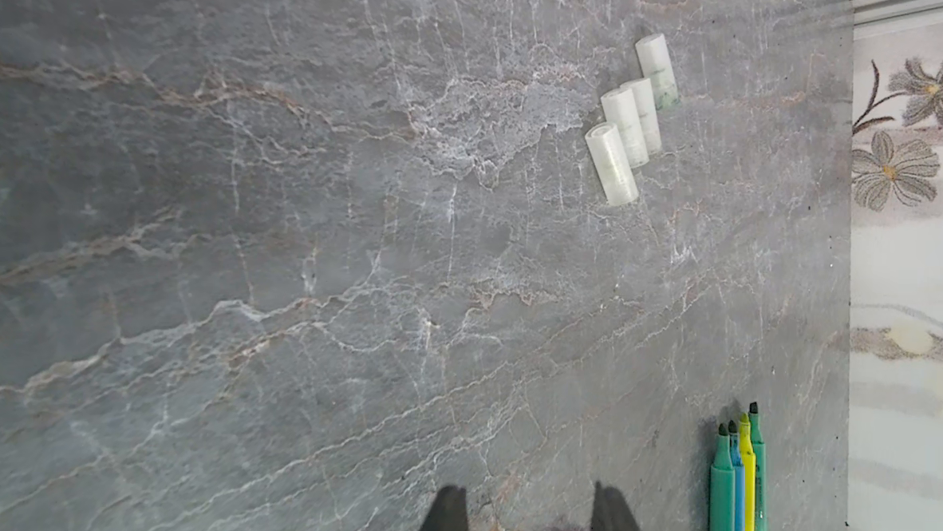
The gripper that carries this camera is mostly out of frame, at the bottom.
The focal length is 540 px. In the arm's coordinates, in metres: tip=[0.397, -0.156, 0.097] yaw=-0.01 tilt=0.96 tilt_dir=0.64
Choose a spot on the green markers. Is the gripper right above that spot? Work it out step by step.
Green markers: pixel (722, 530)
Going straight down, the gripper lands at: (297, 410)
Error right in the picture ≈ 0.273 m
Error up in the picture ≈ -0.130 m
Picture right, in the arm's axes = (cos(yaw), sin(yaw)) = (cos(-0.01), sin(-0.01)) = (1.000, -0.010)
Picture up, in the arm's axes = (-sin(yaw), cos(yaw)) = (0.010, 1.000)
Move = error right · picture right + error up · picture up = 0.273 · (1.000, -0.010) + (-0.130) · (0.010, 1.000) = (0.272, -0.133) m
Goal = tip + move = (0.397, -0.156) + (0.272, -0.133) = (0.669, -0.289) m
Distance to move = √(0.272² + (-0.133)²) = 0.303 m
Lined up (within 0.02 m)? 0.303 ≥ 0.02, so no
